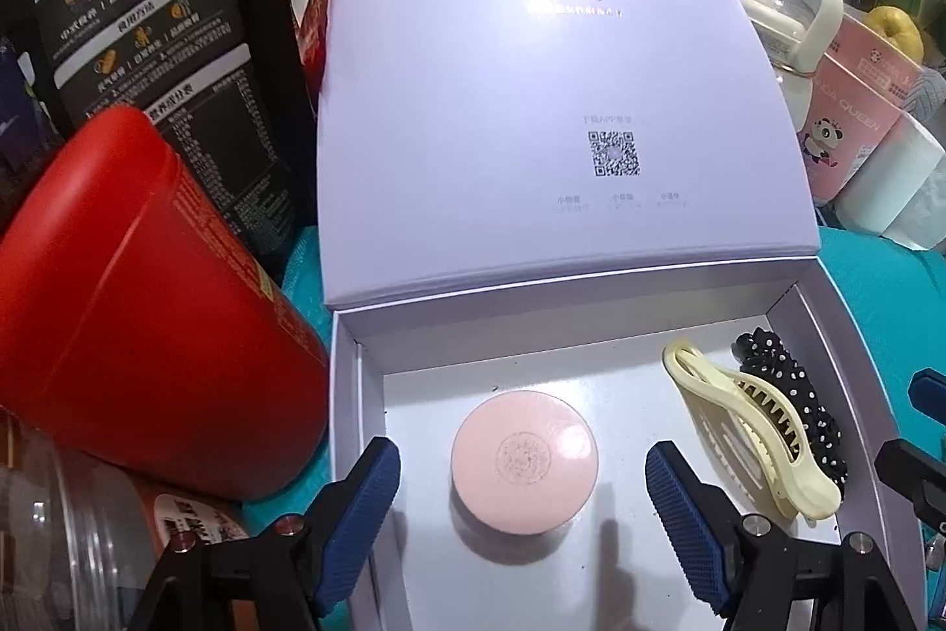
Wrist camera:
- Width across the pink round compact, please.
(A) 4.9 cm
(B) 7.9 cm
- (A) 4.9 cm
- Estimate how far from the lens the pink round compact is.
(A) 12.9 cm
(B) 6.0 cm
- (A) 12.9 cm
